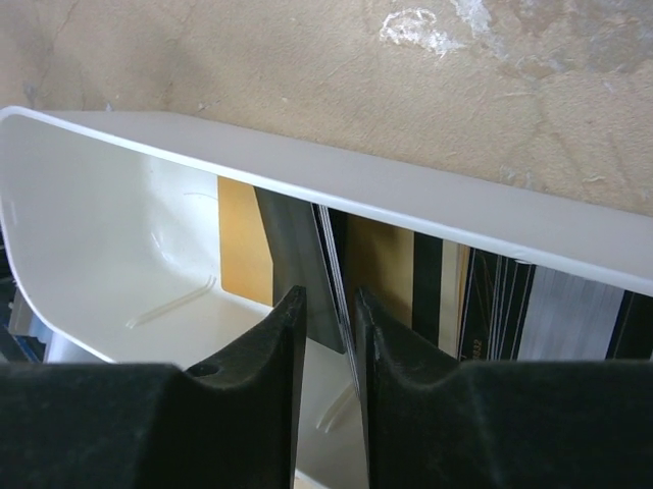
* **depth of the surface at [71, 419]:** 3.2 cm
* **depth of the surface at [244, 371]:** 7.2 cm
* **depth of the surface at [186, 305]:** 22.3 cm
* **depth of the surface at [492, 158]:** 15.3 cm
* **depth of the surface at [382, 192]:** 11.7 cm
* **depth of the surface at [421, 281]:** 17.1 cm
